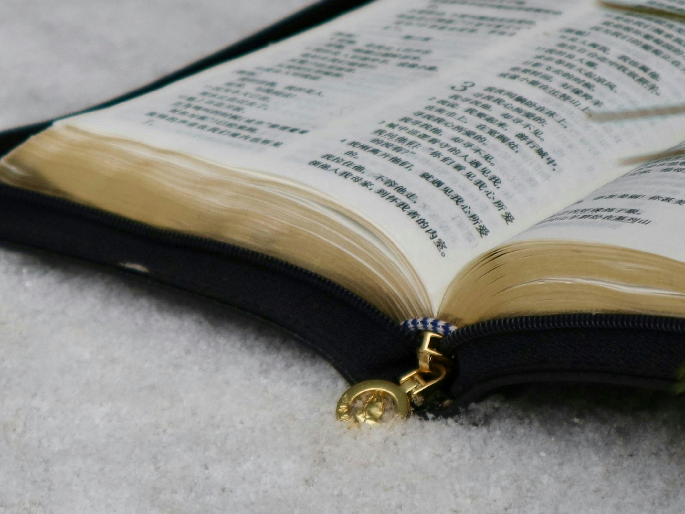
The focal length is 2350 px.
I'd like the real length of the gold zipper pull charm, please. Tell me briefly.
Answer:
I'd say 0.028 m.
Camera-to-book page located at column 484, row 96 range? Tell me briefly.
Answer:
Somewhere near 0.544 m.
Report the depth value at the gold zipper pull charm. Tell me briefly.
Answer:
Roughly 0.484 m from the viewpoint.
